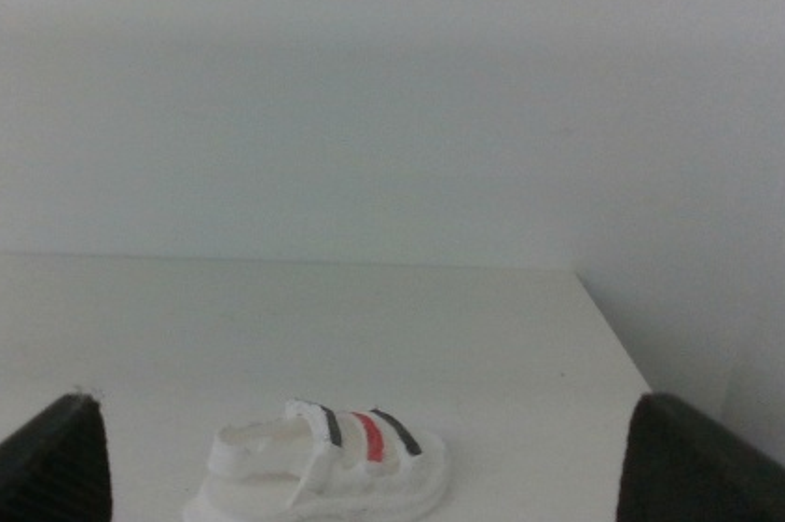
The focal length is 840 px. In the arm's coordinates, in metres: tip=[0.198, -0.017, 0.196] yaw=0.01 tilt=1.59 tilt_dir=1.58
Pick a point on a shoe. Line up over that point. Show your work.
Shoe: at (321, 470)
Where the gripper would land: below the picture
Gap right in the picture ≈ -0.002 m
Gap up in the picture ≈ 0.233 m
Picture right, in the arm's axes = (cos(yaw), sin(yaw)) = (cos(0.01), sin(0.01)) = (1.000, 0.010)
Picture up, in the arm's axes = (-sin(yaw), cos(yaw)) = (-0.010, 1.000)
Move = gap right × picture right + gap up × picture up = -0.002 × (1.000, 0.010) + 0.233 × (-0.010, 1.000) = (-0.004, 0.233) m
Goal = tip + move = (0.198, -0.017) + (-0.004, 0.233) = (0.194, 0.216) m
Distance to move = √((-0.004)² + 0.233²) = 0.233 m
Lined up before the move (within 0.02 m)? 0.233 ≥ 0.02, so no
